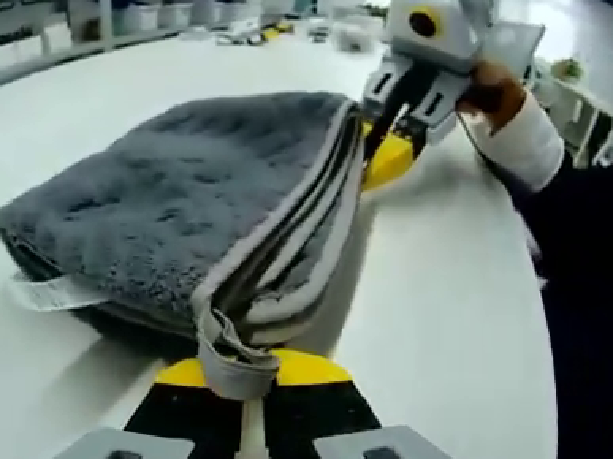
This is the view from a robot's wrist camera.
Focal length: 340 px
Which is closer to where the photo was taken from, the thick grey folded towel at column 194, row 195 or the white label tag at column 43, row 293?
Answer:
The closer one is the white label tag.
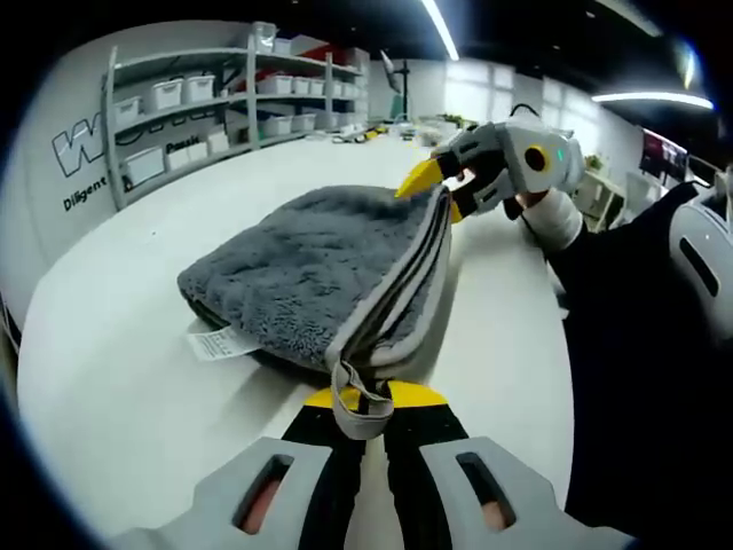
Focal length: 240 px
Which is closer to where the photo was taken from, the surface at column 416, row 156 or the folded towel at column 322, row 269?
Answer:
The closer one is the folded towel at column 322, row 269.
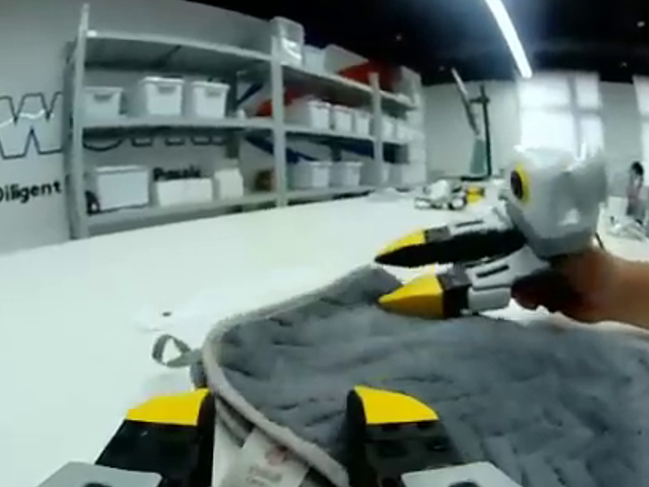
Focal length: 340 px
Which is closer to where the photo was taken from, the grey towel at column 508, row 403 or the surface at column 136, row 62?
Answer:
The closer one is the grey towel at column 508, row 403.
